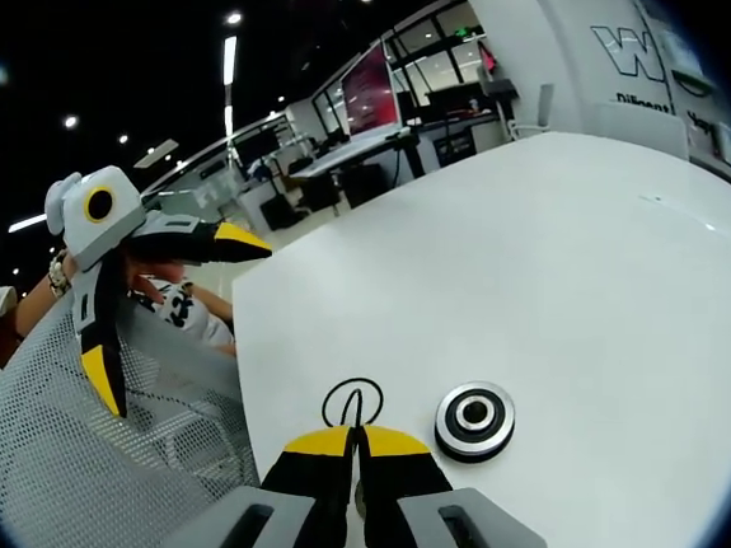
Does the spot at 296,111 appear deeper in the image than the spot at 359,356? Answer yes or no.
Yes.
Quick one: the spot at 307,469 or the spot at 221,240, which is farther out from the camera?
The spot at 221,240.
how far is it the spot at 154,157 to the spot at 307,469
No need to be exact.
About 4851mm.
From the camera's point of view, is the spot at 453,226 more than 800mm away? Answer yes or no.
No.
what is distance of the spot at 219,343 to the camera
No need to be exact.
About 626mm.
